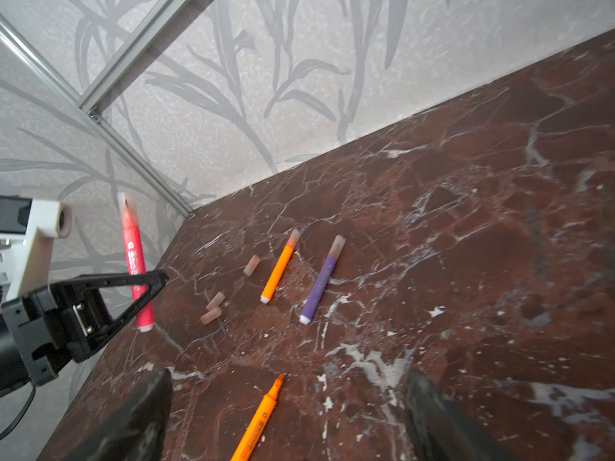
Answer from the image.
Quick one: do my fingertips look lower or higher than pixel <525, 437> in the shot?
Higher
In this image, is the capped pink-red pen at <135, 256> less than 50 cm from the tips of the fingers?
Yes
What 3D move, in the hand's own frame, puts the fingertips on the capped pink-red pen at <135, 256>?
14.6 cm left, then 4.9 cm down, then 16.2 cm forward
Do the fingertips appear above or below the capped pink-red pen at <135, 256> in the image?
Below
